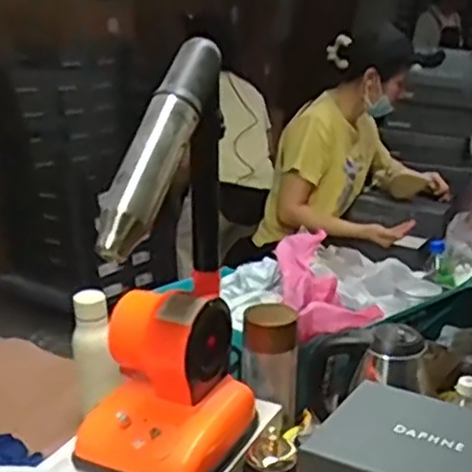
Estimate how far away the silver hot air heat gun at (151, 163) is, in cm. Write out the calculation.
Endpoints: (208, 40), (104, 259)
Actual size ≈ 26.4 cm
Size in pixels = √((208 − 104)² + (259 − 40)²) = 242 px
Focal length ≈ 720 px
Depth = focal length × actual size ÷ size in pixels = 720 × 26.4 ÷ 242 = 78.5 cm
